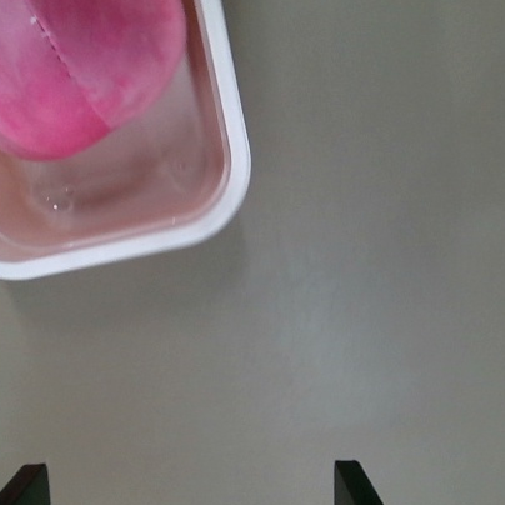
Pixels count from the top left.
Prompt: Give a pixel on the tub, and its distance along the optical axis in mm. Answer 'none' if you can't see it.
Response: column 228, row 180, 343mm

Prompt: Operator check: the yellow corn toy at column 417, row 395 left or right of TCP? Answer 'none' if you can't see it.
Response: none

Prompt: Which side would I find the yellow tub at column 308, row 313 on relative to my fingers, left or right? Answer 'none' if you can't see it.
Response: none

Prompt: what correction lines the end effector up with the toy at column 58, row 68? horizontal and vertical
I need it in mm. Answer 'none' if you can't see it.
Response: You'd go 102mm left and 195mm up.

